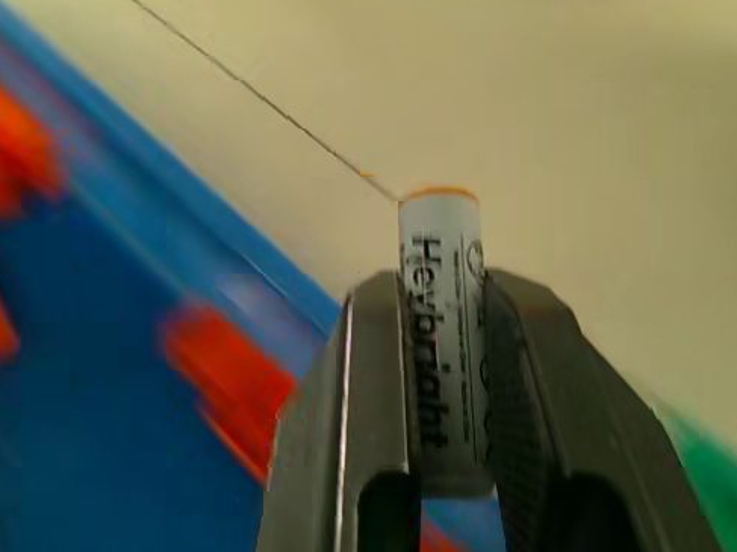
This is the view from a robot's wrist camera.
- Tell me how far into the scene the battery @ [439, 325] sits, measured from the camera. No need to be exact.
- 3 inches.
- Am I right that the spot at [485, 474] is closer to the camera than the spot at [370, 132], or not? Return a boolean.
- True
- Straight-line distance, the spot at [370, 132] to the spot at [485, 297]? No need to be exact.
- 8 inches.
- please estimate depth for the spot at [471, 386]
No need to be exact.
- 3 inches.
